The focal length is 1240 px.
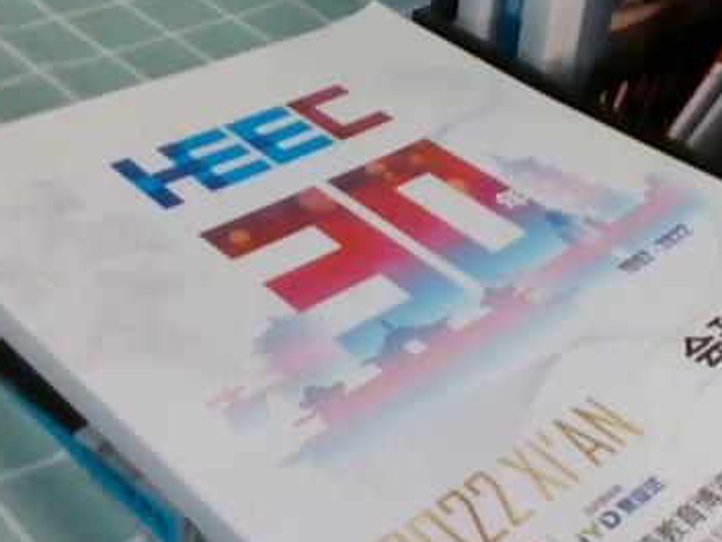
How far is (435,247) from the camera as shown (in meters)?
0.38

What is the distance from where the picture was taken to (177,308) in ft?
1.16

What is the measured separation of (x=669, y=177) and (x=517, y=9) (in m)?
0.13

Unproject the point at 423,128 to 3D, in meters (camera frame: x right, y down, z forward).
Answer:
(0.022, -0.050, 0.435)

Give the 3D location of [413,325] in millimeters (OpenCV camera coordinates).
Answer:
(15, 15, 350)

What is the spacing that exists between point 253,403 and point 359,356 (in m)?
0.03

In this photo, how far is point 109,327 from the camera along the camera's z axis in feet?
1.14

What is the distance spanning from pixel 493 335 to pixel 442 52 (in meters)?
0.17

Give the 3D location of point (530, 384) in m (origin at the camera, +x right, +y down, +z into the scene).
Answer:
(0.046, 0.031, 0.331)

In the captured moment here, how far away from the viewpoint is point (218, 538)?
299 mm

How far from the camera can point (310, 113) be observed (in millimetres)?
443

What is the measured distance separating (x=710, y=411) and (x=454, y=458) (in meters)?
0.07

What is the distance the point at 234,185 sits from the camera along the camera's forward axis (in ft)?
1.33

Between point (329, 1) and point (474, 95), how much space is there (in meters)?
0.26

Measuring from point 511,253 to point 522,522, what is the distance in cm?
10.6

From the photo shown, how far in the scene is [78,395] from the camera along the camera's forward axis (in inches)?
13.11

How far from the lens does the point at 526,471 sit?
12.06 inches

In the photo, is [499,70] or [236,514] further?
[499,70]

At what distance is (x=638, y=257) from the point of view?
1.228ft

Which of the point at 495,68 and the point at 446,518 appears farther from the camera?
the point at 495,68

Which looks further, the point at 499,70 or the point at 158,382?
the point at 499,70
